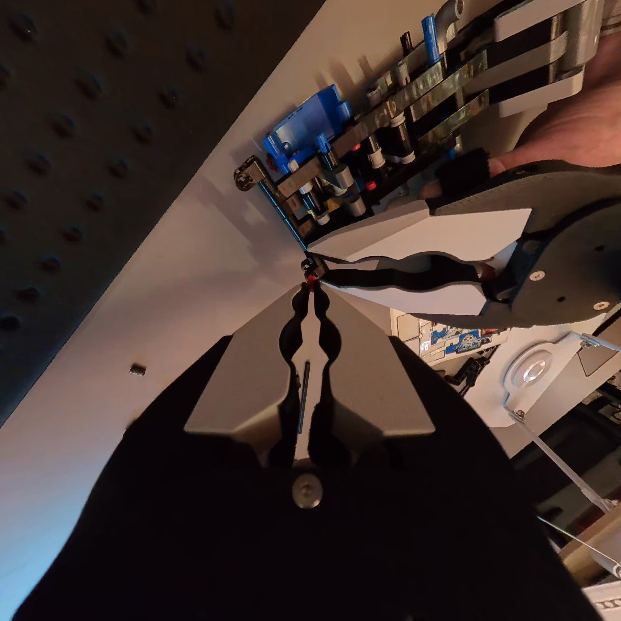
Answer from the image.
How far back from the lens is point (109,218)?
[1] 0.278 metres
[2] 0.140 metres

2

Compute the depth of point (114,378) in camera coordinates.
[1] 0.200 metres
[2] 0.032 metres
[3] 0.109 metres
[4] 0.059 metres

1

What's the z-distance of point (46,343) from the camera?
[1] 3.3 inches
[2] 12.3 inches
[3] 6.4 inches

3

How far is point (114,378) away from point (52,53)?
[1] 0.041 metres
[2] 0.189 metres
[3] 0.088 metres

2

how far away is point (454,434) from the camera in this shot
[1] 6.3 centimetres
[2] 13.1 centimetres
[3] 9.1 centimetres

1

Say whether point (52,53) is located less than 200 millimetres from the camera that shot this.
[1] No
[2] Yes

2

